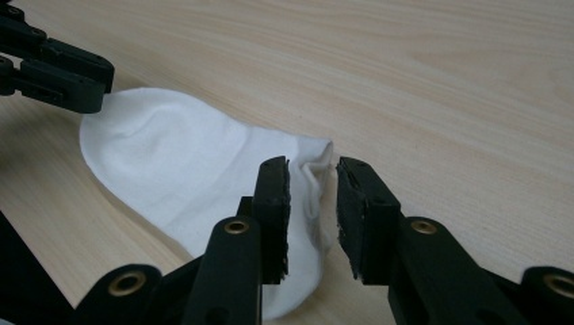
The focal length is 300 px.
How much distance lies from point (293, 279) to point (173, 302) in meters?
0.062

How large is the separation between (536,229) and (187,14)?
30.8 centimetres

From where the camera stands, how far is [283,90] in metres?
0.205

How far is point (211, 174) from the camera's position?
17.7 centimetres

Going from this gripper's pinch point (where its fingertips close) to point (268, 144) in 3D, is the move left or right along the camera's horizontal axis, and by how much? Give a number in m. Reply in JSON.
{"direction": "left", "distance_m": 0.019}

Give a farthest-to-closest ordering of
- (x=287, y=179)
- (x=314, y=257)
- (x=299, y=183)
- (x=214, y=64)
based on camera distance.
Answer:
1. (x=214, y=64)
2. (x=299, y=183)
3. (x=314, y=257)
4. (x=287, y=179)

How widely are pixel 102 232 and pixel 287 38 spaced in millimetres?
188

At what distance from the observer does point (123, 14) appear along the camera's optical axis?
12.04 inches

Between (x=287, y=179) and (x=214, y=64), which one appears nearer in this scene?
(x=287, y=179)

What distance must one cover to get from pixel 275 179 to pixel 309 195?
0.056 metres

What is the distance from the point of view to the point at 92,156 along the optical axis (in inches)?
7.55

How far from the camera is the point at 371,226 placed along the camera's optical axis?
7.4 cm

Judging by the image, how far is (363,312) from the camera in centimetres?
12.9

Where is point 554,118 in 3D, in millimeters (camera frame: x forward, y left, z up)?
(156, -143, 23)

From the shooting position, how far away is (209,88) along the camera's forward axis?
0.727 ft

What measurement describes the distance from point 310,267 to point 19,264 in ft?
0.666

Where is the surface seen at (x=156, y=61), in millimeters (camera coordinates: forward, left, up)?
(253, 112, 87)

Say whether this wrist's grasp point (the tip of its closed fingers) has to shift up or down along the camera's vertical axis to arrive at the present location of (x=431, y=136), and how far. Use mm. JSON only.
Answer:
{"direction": "up", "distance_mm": 21}

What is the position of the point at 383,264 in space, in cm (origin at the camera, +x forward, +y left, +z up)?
(7.6, -2.5, -2.7)

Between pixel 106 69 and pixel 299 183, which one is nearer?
pixel 299 183

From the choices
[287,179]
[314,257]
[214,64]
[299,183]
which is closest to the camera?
[287,179]

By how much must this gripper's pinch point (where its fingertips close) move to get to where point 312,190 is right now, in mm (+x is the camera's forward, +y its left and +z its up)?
(30, -4, -7)

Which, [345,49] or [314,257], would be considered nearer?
[314,257]

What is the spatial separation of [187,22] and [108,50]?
0.262ft

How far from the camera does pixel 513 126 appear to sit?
0.519 ft

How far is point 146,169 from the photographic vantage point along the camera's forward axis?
7.35 inches

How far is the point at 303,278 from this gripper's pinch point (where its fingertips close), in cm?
3.9
